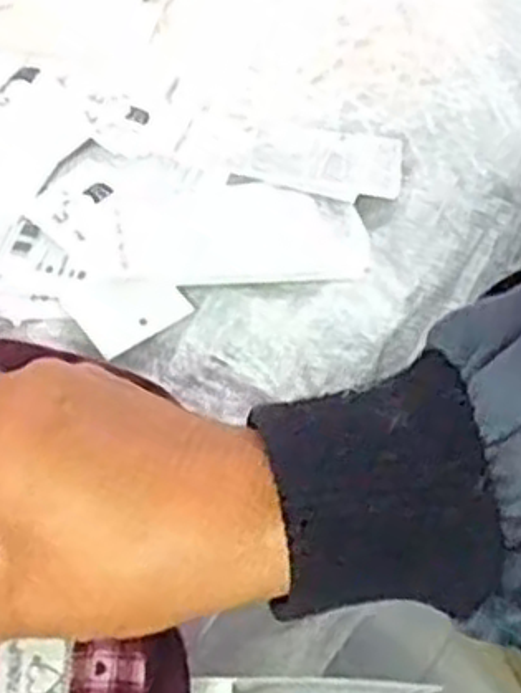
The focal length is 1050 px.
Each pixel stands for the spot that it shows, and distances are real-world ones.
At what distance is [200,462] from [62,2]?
1.010ft

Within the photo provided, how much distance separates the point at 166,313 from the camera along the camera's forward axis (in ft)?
1.38

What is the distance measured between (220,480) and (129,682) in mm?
80

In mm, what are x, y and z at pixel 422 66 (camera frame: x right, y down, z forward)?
(75, -129, 476)

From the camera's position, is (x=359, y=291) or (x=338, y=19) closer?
(x=359, y=291)

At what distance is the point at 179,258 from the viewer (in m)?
0.43

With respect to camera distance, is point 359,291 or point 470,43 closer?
point 359,291

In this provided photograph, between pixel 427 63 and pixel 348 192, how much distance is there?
0.08 meters

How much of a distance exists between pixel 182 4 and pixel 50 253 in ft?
0.46

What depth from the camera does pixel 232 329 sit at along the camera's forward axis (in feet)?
1.37

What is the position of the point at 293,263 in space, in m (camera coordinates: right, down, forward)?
(0.014, -0.035, 0.434)

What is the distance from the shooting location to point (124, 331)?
1.360 ft

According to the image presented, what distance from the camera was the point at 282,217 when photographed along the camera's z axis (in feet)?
1.45

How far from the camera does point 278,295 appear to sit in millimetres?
427

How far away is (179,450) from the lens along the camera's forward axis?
290mm

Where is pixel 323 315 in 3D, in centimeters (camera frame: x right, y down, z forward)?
(2.6, -1.3, 42.5)

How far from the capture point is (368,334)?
0.42m

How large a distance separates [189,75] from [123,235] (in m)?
0.09

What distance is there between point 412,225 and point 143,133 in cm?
12.6

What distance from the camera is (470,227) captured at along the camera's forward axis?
1.534ft
